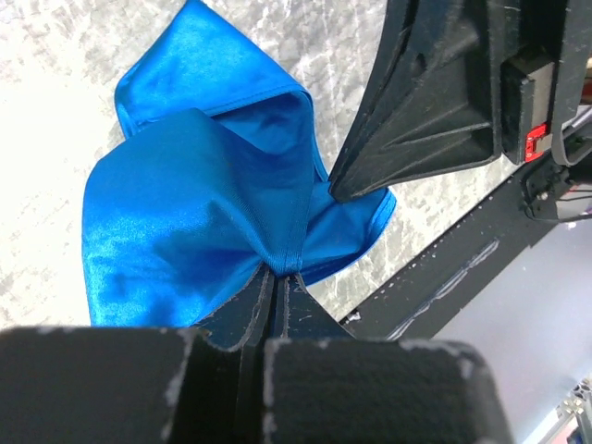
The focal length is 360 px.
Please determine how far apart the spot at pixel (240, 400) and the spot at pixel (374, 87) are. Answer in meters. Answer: 0.141 m
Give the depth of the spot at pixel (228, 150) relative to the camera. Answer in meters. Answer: 0.214 m
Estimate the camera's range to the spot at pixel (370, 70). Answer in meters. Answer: 0.361 m
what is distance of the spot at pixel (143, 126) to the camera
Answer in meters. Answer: 0.276 m
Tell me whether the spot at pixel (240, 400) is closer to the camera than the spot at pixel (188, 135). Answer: yes
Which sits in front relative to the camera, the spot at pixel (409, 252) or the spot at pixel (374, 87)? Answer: the spot at pixel (374, 87)
